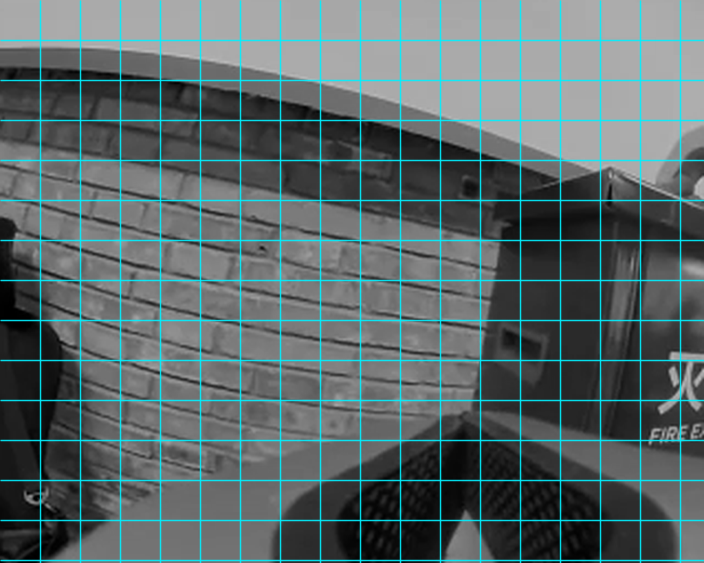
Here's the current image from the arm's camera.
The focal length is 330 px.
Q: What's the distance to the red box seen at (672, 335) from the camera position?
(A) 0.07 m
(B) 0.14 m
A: B
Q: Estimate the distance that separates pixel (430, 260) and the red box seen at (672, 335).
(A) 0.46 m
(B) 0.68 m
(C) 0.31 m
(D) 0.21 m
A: A
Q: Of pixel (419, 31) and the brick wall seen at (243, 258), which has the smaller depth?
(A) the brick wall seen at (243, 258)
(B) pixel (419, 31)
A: B
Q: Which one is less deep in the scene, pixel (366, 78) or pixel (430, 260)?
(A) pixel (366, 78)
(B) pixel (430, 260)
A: A
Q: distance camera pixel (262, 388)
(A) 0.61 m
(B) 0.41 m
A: A
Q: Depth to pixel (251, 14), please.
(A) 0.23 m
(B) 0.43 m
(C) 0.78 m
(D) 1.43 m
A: B
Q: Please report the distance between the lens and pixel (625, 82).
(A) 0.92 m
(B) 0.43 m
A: B
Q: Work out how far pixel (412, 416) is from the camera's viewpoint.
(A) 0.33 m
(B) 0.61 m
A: B
